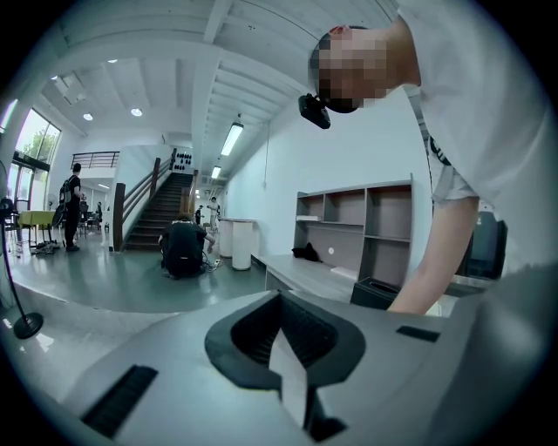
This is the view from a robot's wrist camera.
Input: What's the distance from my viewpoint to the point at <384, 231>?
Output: About 0.68 m
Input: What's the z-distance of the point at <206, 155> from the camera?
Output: About 3.40 m
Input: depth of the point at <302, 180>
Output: About 1.35 m
